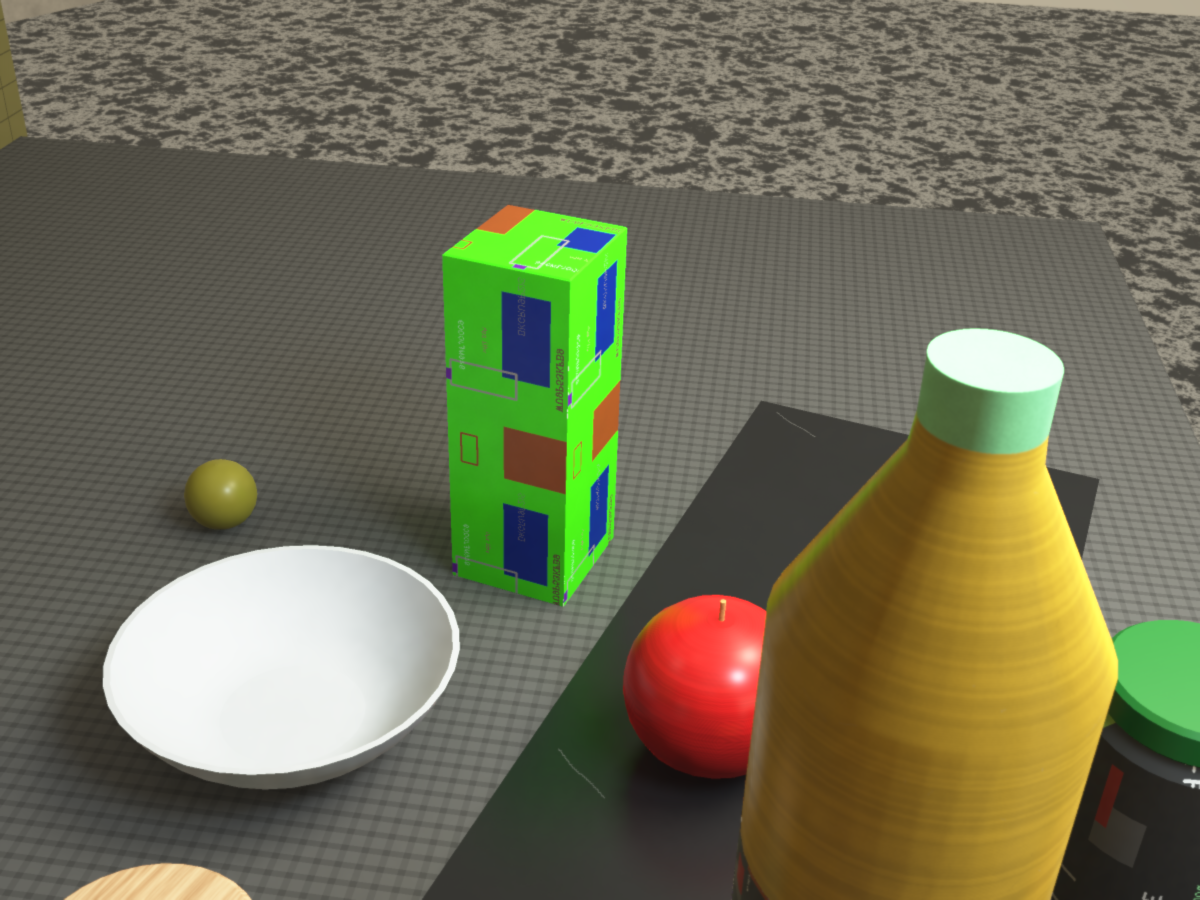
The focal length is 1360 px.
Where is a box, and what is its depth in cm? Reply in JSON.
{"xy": [533, 398], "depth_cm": 66.4}
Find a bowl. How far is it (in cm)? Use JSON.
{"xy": [281, 665], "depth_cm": 67.1}
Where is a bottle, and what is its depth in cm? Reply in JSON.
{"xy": [932, 661], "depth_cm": 31.1}
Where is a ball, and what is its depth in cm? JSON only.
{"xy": [220, 494], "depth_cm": 75.0}
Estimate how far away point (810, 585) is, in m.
0.336
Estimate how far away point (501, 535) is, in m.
0.716
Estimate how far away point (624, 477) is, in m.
0.833
